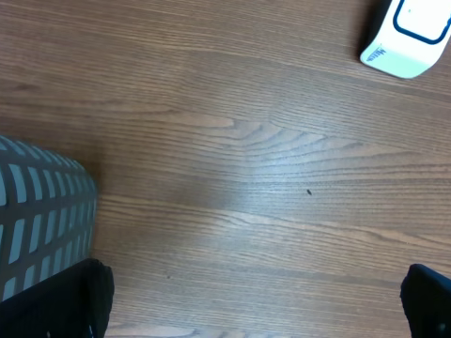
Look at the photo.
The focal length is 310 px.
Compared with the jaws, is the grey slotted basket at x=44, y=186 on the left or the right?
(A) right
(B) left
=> (B)
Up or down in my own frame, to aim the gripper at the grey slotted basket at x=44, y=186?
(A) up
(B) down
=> (B)
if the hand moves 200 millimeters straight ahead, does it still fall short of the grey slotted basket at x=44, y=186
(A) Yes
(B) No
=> (B)
